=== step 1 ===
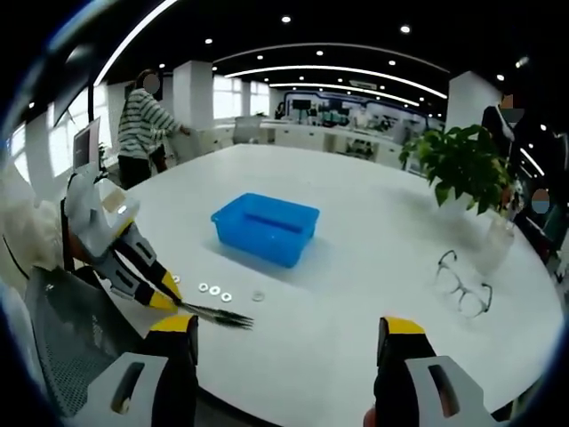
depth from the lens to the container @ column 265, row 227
about 37.7 centimeters
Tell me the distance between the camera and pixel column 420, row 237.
about 37.1 centimeters
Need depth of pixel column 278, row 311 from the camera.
about 22.8 centimeters
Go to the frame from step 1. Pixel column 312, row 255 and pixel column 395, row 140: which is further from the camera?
pixel column 395, row 140
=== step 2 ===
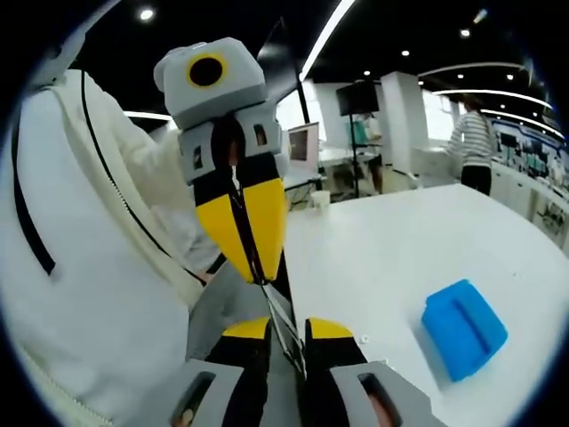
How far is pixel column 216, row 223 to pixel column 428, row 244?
about 54.3 centimeters
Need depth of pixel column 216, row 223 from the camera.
about 9.5 centimeters
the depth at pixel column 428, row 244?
about 41.7 centimeters
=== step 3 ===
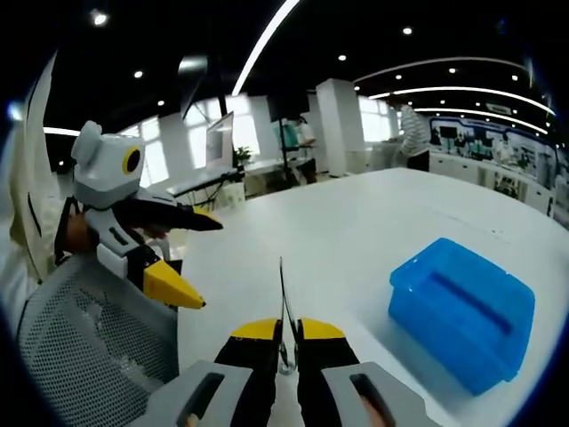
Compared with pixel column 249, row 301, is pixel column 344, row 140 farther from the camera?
yes
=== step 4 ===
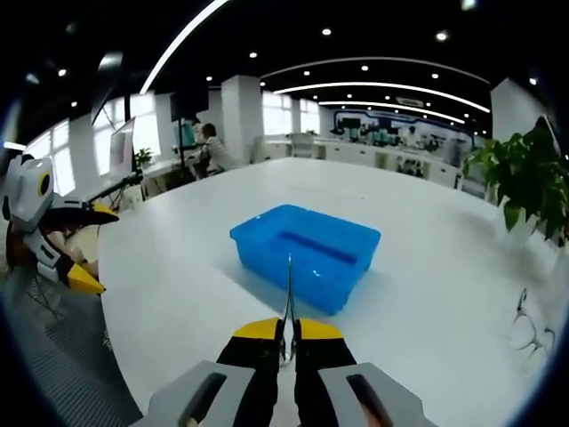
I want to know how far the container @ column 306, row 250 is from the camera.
about 28.0 centimeters
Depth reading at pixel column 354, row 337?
about 15.4 centimeters
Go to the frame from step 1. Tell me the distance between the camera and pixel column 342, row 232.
about 37.7 centimeters
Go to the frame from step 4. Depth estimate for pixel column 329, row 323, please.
about 17.2 centimeters
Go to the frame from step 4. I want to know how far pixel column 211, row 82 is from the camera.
about 337.6 centimeters
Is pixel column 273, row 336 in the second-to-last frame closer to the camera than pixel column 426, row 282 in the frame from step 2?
yes
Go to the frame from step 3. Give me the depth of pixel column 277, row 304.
about 21.1 centimeters
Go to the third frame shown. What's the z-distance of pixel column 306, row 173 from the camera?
about 256.4 centimeters
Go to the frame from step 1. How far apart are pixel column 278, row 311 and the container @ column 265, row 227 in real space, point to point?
about 18.8 centimeters
